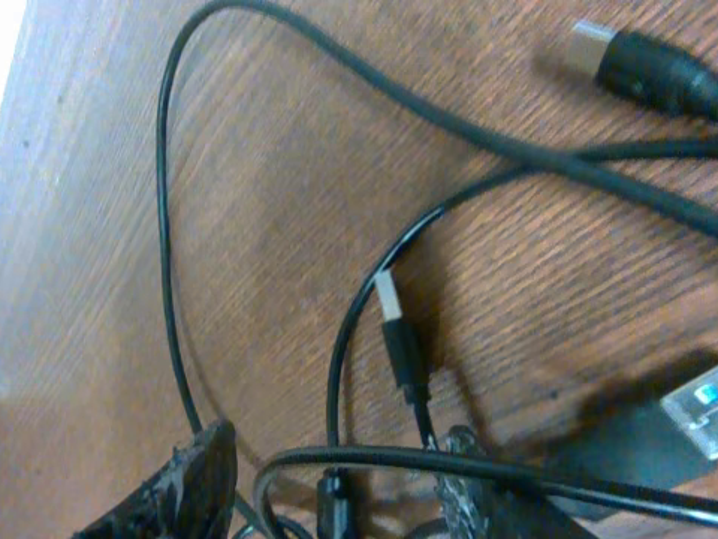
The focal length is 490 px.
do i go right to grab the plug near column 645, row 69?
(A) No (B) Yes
B
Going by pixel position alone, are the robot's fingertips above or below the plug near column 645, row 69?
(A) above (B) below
B
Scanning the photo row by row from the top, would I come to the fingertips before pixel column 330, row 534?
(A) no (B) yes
B
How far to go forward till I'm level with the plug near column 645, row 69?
0.017 m
